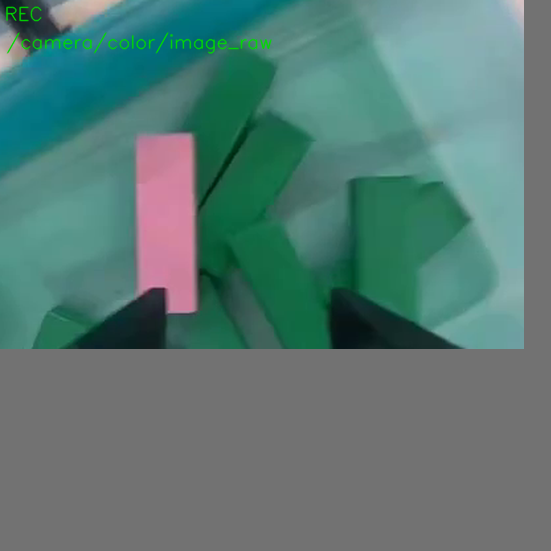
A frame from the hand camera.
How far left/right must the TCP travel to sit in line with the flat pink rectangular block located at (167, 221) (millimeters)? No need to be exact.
left by 28 mm

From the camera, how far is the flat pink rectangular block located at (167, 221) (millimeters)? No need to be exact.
around 170 mm

